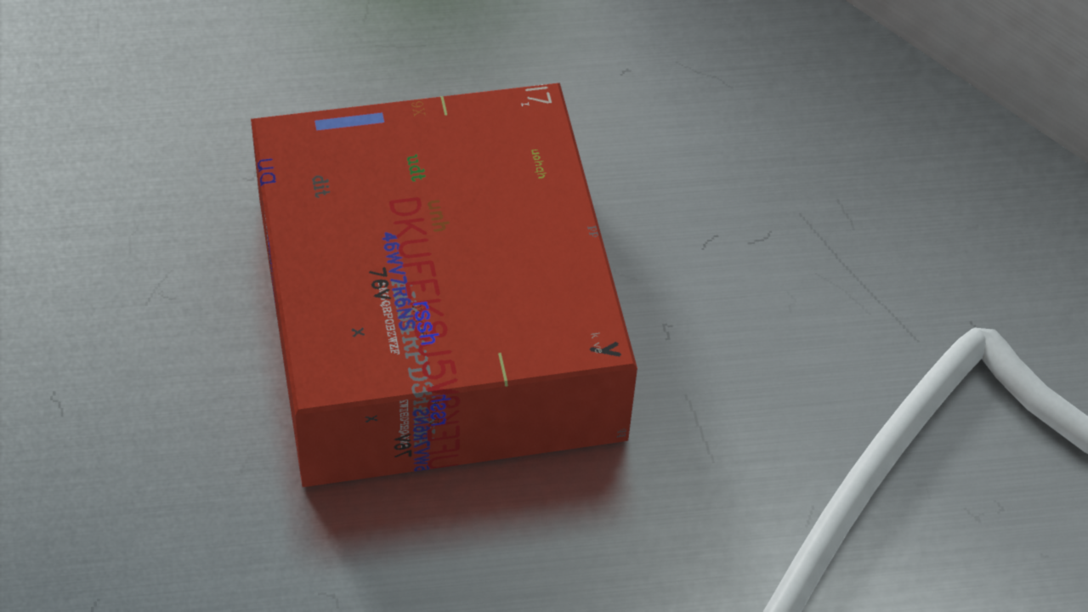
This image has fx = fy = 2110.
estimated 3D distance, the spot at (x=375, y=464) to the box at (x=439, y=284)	41 mm.
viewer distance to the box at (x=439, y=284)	448 mm.
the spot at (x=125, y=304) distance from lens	478 mm.
